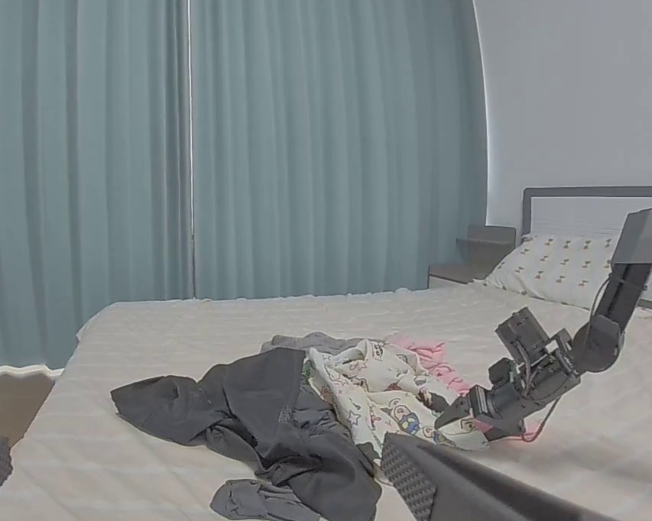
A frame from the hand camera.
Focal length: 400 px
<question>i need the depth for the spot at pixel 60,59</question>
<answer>1.32 m.</answer>
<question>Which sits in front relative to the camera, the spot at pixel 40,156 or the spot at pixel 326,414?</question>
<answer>The spot at pixel 326,414.</answer>
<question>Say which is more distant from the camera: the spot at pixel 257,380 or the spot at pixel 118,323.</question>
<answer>The spot at pixel 118,323.</answer>
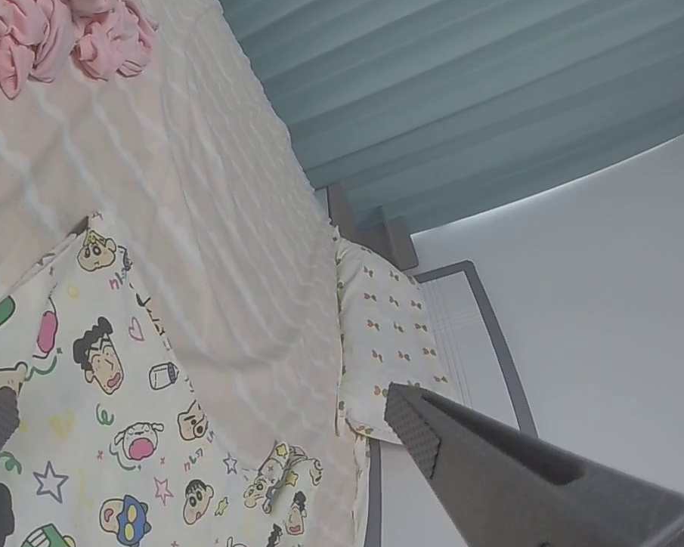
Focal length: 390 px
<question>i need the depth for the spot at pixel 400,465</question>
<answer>1.10 m.</answer>
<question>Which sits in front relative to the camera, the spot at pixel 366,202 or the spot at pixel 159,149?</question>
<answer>The spot at pixel 159,149.</answer>
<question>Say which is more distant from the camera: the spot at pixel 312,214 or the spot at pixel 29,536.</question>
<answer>The spot at pixel 312,214.</answer>
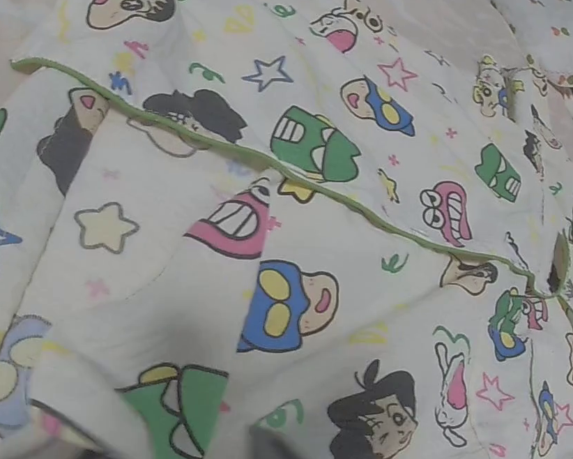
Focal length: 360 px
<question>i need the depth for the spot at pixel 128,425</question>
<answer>0.09 m.</answer>
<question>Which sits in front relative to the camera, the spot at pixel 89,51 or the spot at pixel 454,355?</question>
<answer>The spot at pixel 89,51.</answer>
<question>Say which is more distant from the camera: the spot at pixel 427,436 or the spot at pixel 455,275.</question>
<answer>The spot at pixel 455,275.</answer>
